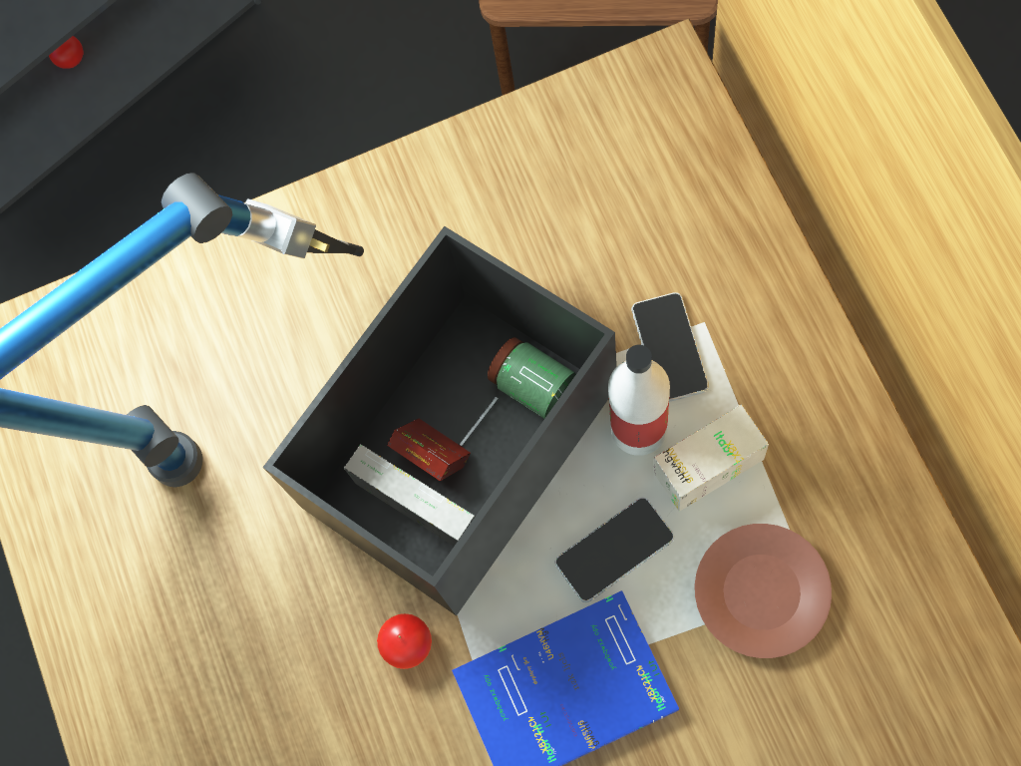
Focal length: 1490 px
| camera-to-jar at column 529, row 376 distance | 197 centimeters. |
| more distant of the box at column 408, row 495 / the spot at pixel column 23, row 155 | The spot at pixel column 23, row 155. |
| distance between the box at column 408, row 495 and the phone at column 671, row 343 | 42 centimeters. |
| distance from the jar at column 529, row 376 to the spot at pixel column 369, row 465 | 24 centimeters. |
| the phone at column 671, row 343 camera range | 204 centimeters. |
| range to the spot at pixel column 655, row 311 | 205 centimeters. |
